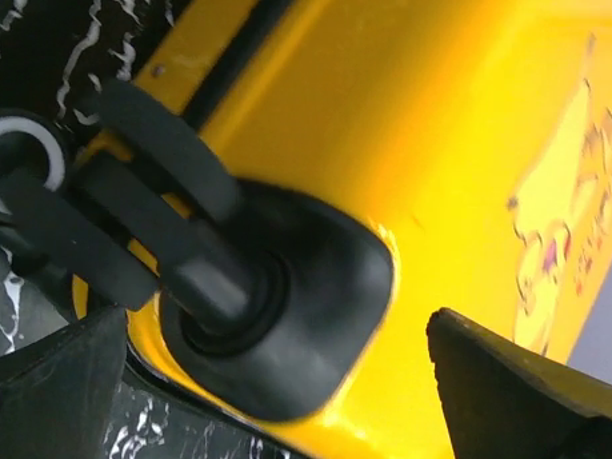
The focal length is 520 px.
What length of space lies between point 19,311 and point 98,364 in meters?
0.224

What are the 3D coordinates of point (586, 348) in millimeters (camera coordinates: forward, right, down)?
(832, 443, 189)

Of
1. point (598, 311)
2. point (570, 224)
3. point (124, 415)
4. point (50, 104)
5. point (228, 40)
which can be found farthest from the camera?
point (598, 311)

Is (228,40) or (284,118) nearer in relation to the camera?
(284,118)

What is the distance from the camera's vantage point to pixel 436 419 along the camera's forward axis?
25.4cm

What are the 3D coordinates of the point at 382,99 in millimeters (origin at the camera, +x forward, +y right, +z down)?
(202, 29, -50)

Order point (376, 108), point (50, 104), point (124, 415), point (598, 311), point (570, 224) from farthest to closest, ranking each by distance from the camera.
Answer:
1. point (598, 311)
2. point (124, 415)
3. point (570, 224)
4. point (50, 104)
5. point (376, 108)

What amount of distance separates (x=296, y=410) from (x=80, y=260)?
0.089m

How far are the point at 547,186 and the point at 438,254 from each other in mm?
115

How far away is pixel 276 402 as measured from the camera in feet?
0.591

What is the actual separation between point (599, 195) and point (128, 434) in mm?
398

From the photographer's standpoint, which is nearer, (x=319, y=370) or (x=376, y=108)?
(x=319, y=370)

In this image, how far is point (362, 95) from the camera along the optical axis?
0.673ft

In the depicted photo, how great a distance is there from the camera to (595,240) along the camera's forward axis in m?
0.412

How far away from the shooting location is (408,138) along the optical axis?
19.8cm

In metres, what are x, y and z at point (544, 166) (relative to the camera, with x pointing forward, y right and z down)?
(0.282, 0.126, -0.034)

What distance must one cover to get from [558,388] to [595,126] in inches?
11.62

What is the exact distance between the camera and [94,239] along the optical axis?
0.516 feet

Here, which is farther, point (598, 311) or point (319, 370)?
point (598, 311)

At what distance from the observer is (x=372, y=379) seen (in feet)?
0.666

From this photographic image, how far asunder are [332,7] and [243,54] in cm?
4.5

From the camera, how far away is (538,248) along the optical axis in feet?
1.020

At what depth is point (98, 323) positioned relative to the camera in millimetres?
122
